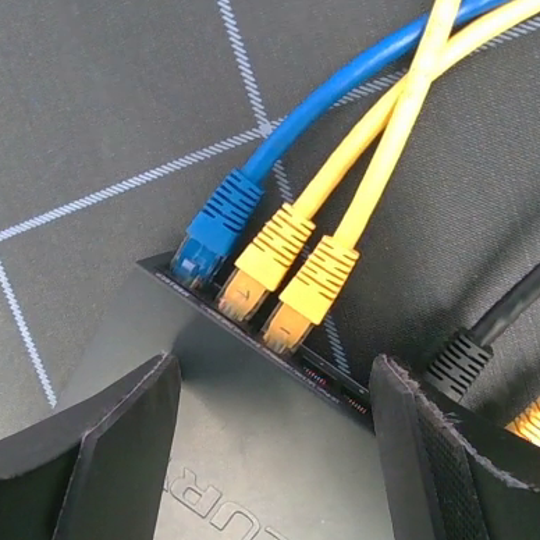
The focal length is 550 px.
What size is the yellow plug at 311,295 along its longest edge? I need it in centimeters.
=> 3.5 cm.
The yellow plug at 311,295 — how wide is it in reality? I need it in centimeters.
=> 1.3 cm.
